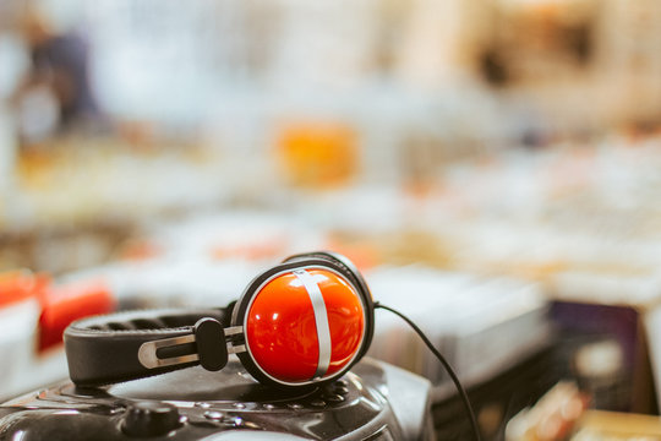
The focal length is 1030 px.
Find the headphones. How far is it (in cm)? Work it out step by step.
Position in the image: (252, 327)
Opposite edges: (66, 357), (372, 310)
Size in pixels = sqrt((372 - 66)**2 + (357 - 310)**2) = 310 px
Real size ~ 17.7 cm
Distance = focal length * real size / size in pixels = 1030 * 17.7 / 310 = 58.8 cm
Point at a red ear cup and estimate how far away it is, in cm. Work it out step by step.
Position in the image: (302, 324)
Opposite edges: (238, 354), (370, 298)
Size in pixels = sqrt((370 - 238)**2 + (354 - 298)**2) = 143 px
Real size ~ 8.2 cm
Distance = focal length * real size / size in pixels = 1030 * 8.2 / 143 = 59.1 cm
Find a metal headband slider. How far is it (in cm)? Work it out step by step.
Position in the image: (192, 347)
Opposite edges: (138, 357), (242, 331)
Size in pixels = sqrt((242 - 138)**2 + (357 - 331)**2) = 107 px
Real size ~ 6.0 cm
Distance = focal length * real size / size in pixels = 1030 * 6.0 / 107 = 57.8 cm
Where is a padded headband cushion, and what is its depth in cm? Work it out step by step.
Position in the image: (124, 342)
Opposite edges: (67, 361), (228, 311)
Size in pixels = sqrt((228 - 67)**2 + (361 - 311)**2) = 169 px
Real size ~ 9.6 cm
Distance = focal length * real size / size in pixels = 1030 * 9.6 / 169 = 58.5 cm
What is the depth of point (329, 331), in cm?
58.6
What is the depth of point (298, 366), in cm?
58.8
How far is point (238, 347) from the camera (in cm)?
59.2
